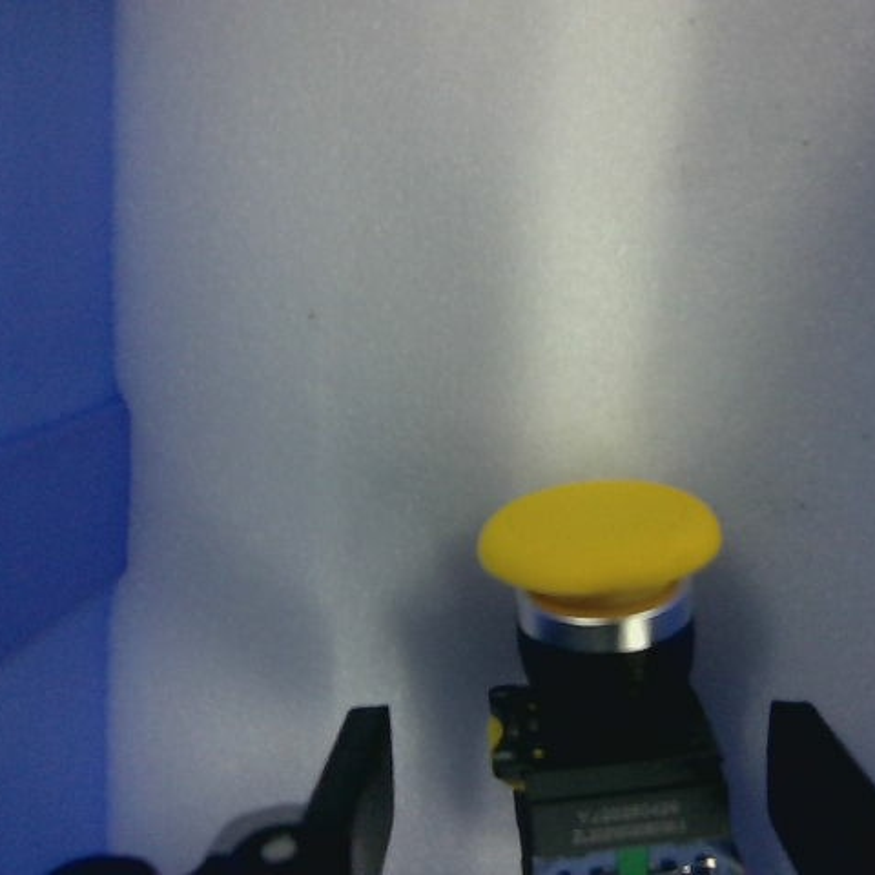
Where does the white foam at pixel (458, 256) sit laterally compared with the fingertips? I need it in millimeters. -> Left 22 mm.
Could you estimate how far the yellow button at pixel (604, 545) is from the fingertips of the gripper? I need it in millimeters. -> Roughly 46 mm.
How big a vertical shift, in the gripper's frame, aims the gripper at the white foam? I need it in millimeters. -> Up 90 mm.
